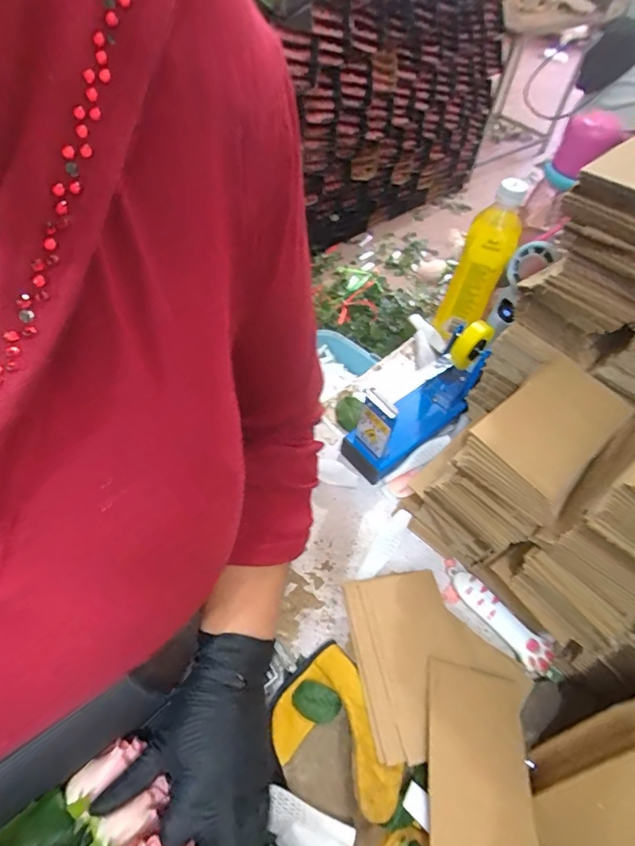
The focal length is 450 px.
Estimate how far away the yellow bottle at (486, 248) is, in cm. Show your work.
Opposite edges: (521, 180), (443, 336)
Actual size across the view ~ 23.0 cm
Size in the image = sqrt((521 - 443)**2 + (336 - 180)**2) = 174 px
Distance from the camera = focal length * actual size / size in the image = 450 * 23.0 / 174 = 59.5 cm
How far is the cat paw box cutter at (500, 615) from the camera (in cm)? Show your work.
Opposite edges: (450, 567), (550, 667)
Actual size across the view ~ 13.6 cm
Size in the image = sqrt((550 - 450)**2 + (667 - 567)**2) = 141 px
Distance from the camera = focal length * actual size / size in the image = 450 * 13.6 / 141 = 43.4 cm
